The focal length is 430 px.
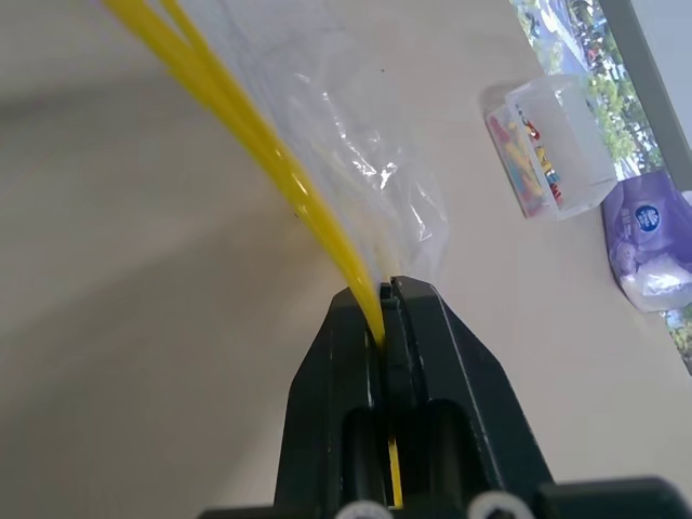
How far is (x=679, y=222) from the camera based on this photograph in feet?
0.997

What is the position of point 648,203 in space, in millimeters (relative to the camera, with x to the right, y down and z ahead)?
(228, -41, 311)

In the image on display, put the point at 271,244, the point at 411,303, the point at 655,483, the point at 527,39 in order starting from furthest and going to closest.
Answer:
the point at 527,39 → the point at 271,244 → the point at 411,303 → the point at 655,483

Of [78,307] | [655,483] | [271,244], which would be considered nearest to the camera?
[655,483]

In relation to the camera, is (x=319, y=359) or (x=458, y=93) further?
(x=458, y=93)

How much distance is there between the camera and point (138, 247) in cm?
12.3

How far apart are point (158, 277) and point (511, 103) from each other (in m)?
0.263

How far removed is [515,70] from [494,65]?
36mm

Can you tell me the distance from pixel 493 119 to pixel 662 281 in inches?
6.69

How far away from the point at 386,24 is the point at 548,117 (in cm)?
13.9

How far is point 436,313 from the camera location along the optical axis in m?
0.073

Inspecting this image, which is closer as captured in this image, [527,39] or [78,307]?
[78,307]

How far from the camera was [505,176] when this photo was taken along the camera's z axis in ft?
0.968

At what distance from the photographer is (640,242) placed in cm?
31.2

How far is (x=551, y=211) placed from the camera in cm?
30.8

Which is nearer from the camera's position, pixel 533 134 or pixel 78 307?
pixel 78 307

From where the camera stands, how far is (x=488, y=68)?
32.3cm

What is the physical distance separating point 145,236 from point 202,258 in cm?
1.8

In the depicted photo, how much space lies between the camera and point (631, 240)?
1.032 ft

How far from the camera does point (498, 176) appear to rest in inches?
11.39

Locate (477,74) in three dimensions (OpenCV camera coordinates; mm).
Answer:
(100, -135, 309)

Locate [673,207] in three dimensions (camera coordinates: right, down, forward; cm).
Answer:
(24.3, -3.8, 30.6)

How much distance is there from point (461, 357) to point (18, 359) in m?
0.101
